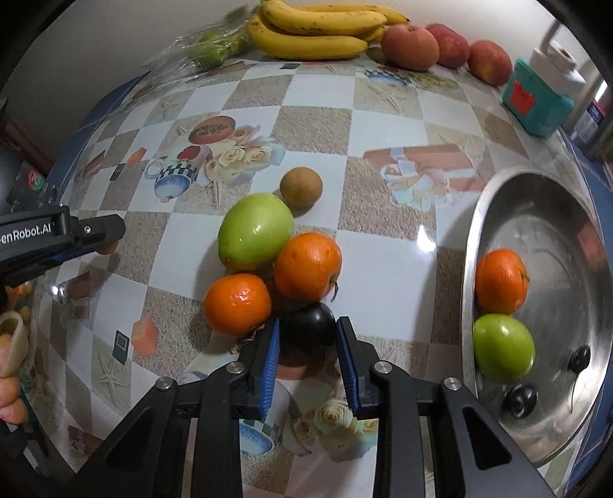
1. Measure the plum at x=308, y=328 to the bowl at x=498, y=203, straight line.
5.9 inches.
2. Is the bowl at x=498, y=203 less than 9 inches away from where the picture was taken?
Yes.
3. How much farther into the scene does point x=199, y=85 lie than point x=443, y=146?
2.8 inches.
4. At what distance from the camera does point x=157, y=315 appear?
5.7 inches.
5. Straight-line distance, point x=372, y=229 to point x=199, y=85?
11.9 inches.
